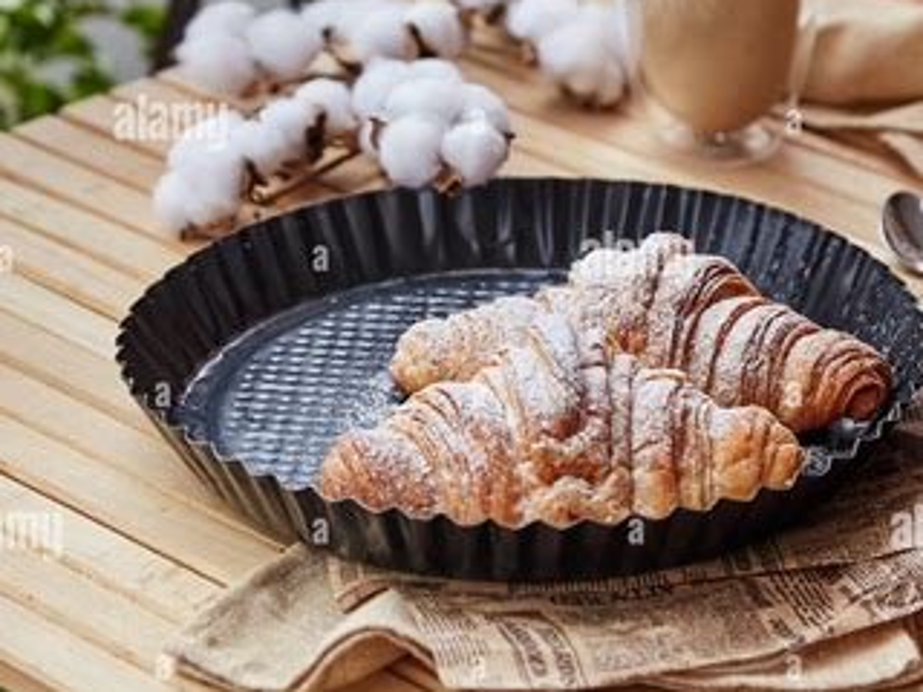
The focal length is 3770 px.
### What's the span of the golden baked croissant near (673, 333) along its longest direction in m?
around 0.15 metres

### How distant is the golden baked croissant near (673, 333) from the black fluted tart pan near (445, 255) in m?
around 0.14 metres

